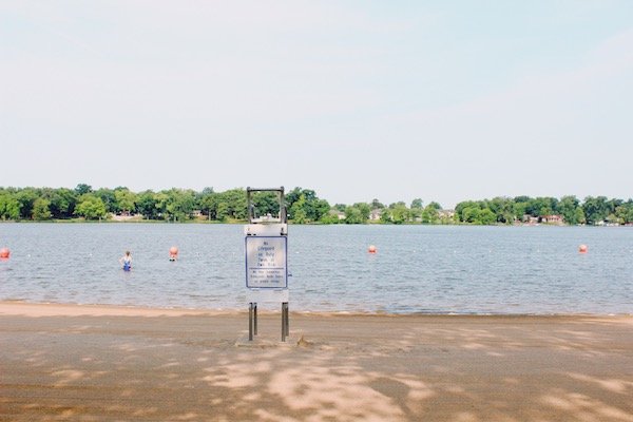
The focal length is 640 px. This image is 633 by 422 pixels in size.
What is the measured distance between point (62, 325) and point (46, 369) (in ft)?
18.0

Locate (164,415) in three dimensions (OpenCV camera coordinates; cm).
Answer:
(-151, 202, 631)

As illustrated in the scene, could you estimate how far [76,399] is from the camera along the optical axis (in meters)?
6.83

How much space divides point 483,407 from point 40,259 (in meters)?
49.6

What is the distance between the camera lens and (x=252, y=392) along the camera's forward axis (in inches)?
282

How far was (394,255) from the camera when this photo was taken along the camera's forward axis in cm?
6316

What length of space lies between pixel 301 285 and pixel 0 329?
20907 mm

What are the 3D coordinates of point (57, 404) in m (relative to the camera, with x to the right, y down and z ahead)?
(-2.69, 2.01, 6.62)

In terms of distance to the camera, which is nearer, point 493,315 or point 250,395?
point 250,395

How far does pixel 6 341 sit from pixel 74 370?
321 centimetres

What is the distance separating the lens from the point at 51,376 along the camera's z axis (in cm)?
793

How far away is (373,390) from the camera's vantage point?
7.29 m

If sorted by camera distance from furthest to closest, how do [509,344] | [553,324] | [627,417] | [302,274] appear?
[302,274], [553,324], [509,344], [627,417]

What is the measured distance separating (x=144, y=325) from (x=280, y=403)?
7.64m

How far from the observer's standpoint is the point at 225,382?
765 centimetres

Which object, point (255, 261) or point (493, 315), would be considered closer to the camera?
point (255, 261)

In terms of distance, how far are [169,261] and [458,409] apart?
1793 inches

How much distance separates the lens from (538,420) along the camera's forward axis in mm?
6312

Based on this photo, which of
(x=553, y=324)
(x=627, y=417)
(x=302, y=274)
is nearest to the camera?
(x=627, y=417)

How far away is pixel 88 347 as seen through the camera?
10148 mm

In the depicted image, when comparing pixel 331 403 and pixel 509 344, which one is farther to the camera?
pixel 509 344

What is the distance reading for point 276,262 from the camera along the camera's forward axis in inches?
379

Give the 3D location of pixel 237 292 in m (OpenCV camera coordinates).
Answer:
(-3.57, 3.72, 28.95)
